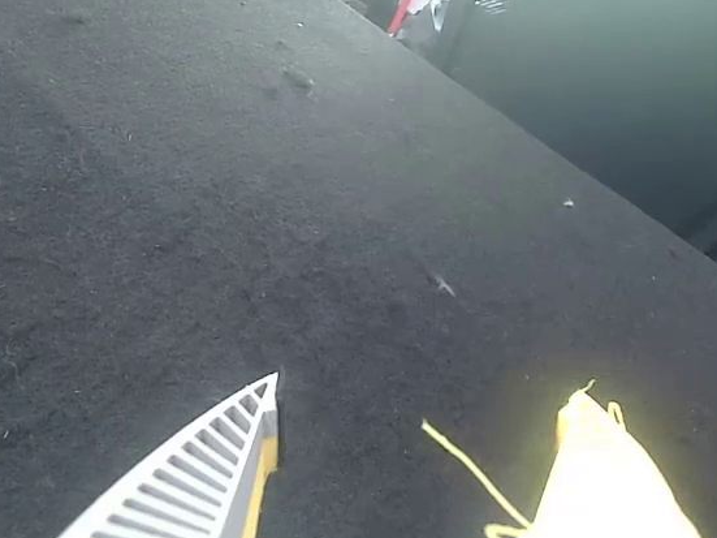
Q1. does the point at (475, 4) exceed 2000 millimetres in distance from the camera
(yes/no)
A1. No

Q2. How much depth separates the point at (34, 533) from the point at (132, 285)?
A2. My estimate is 69 millimetres.

Q3. Let me know the depth of the point at (340, 451).
A3. About 224 millimetres from the camera.

